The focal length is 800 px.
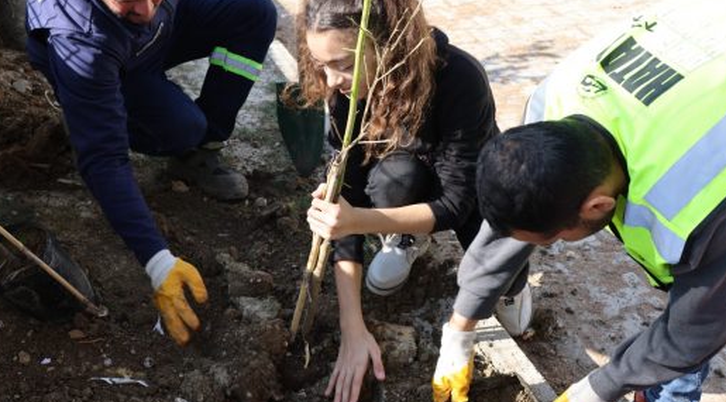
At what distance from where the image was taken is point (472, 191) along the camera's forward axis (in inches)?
93.3

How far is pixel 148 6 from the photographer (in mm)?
2349

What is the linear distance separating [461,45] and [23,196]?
2.82 meters

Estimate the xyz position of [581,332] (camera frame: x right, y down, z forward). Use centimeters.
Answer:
(76, 45, 280)

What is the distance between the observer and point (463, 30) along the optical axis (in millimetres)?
4999

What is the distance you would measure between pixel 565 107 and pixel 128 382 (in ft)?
4.65

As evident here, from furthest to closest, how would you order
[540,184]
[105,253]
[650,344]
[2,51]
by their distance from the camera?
[2,51]
[105,253]
[650,344]
[540,184]

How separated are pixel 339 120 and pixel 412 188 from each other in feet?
1.01

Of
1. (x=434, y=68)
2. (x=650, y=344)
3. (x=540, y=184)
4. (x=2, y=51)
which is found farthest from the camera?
(x=2, y=51)

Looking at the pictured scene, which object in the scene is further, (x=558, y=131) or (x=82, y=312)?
(x=82, y=312)

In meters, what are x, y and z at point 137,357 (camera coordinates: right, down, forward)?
(-0.66, 0.46, 2.35)

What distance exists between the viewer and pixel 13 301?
2238 millimetres

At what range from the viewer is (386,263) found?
104 inches

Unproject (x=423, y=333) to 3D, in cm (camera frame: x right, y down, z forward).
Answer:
(19, 42, 254)

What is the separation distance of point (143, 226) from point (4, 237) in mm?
384

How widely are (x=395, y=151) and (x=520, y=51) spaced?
8.37ft

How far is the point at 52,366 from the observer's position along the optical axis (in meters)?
2.25

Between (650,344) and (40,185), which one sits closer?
(650,344)

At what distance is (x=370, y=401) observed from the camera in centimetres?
234

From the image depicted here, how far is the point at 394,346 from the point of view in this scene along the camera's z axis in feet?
7.92

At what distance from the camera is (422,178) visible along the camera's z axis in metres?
2.47

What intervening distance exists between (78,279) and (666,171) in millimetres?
1668

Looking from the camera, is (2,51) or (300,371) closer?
(300,371)
